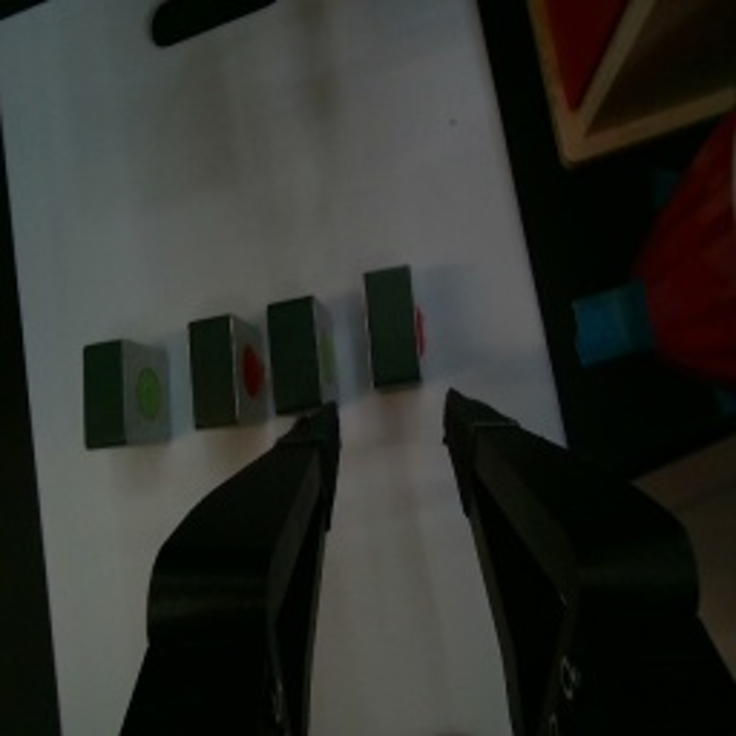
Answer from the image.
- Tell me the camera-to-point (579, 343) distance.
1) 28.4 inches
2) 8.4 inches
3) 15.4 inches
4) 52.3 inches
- 2)
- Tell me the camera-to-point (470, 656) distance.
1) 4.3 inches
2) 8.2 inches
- 2)
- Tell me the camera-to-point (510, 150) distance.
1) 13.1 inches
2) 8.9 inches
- 2)
